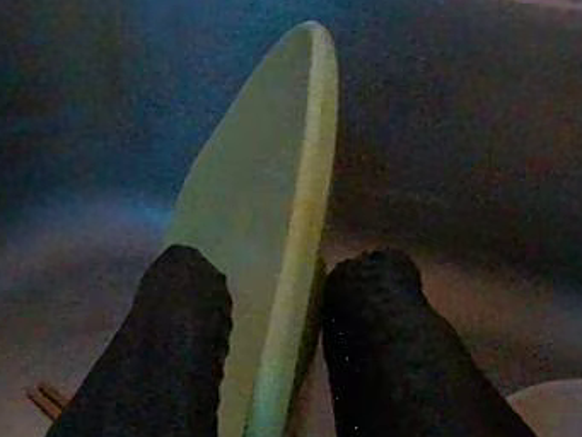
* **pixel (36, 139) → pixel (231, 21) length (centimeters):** 12.0
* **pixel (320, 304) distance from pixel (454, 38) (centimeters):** 26.9
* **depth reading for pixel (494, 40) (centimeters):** 32.5
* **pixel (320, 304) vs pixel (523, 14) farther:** pixel (523, 14)
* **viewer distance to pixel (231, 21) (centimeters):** 33.7
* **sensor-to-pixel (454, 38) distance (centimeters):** 32.8
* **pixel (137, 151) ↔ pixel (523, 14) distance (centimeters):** 20.6
